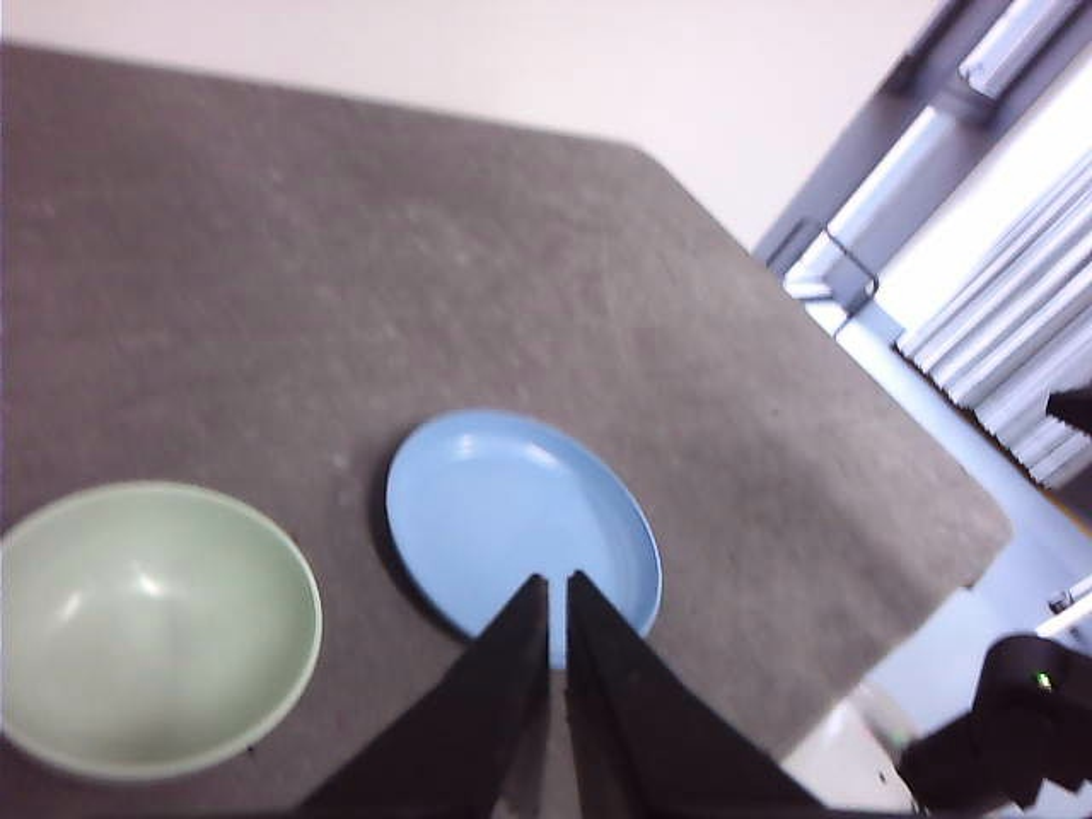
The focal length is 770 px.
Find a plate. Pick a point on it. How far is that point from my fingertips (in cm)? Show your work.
Where the fingertips would meet: pixel (565, 596), depth ≈ 12.3 cm
Plate: pixel (521, 521), depth ≈ 53.7 cm
Ahead = object depth - fingertip depth = 53.7 - 12.3 = 41.4 cm
Right of the fingertips ≈ -2.7 cm
Down from the fingertips ≈ 4.8 cm
Total distance = sqrt(ahead^2 + right^2 + down^2) = sqrt(41.4^2 + (-2.7)^2 + 4.8^2) = 41.8 cm
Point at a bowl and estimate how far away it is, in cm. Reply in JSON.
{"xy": [156, 623], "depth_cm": 37.9}
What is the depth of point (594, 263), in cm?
88.2
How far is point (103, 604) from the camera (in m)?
0.37
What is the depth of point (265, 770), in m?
0.36
